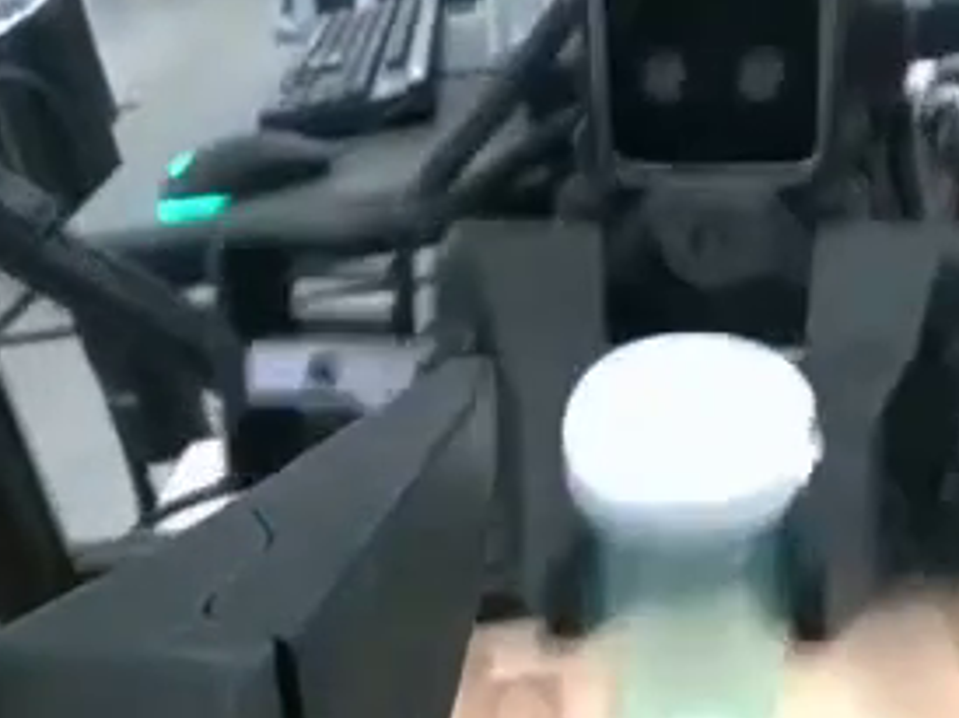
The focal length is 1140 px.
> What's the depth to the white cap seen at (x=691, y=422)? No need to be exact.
5 in.
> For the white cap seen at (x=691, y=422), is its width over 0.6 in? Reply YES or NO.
YES.
